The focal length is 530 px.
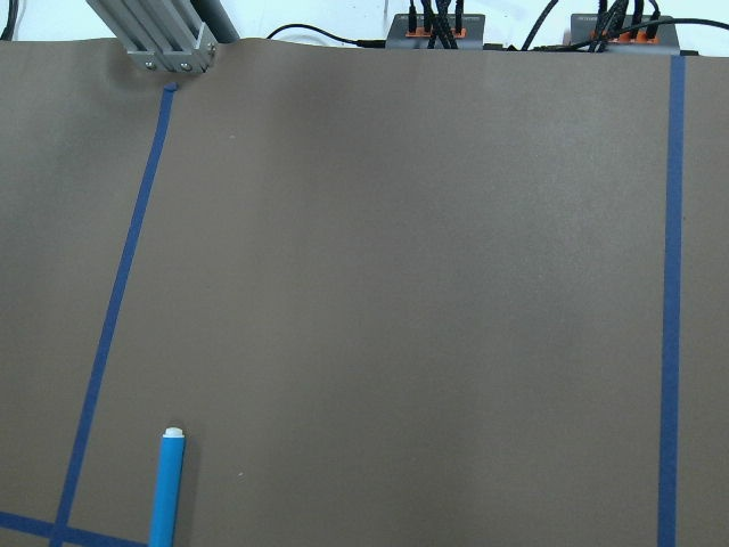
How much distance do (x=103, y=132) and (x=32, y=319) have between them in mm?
167

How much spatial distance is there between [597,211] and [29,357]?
0.441 m

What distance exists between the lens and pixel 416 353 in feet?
1.191

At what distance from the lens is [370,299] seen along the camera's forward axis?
0.379 m

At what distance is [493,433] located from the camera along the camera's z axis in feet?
1.121

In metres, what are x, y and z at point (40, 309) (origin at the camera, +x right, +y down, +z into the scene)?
(-0.259, 0.030, 0.419)

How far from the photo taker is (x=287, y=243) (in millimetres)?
400

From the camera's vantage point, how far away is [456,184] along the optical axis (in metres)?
0.391

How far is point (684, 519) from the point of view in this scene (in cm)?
31.2

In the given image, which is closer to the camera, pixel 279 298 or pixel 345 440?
pixel 345 440

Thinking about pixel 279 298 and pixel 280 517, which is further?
pixel 279 298

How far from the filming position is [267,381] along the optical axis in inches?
14.75

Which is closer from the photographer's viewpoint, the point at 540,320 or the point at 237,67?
the point at 540,320

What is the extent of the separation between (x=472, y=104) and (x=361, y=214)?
122 mm

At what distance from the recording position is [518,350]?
353mm

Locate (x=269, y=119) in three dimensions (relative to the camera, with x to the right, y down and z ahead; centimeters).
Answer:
(-7.8, -12.5, 43.1)

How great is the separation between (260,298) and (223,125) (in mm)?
153

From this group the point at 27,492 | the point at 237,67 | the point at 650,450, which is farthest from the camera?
the point at 237,67

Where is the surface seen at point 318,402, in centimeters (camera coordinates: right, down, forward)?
(-3.2, 9.1, 36.5)

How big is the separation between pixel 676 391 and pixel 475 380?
0.124 metres

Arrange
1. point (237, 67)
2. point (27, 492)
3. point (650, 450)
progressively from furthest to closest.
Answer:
1. point (237, 67)
2. point (27, 492)
3. point (650, 450)

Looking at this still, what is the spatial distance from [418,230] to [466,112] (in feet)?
0.336

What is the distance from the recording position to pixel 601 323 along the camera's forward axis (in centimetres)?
34.9
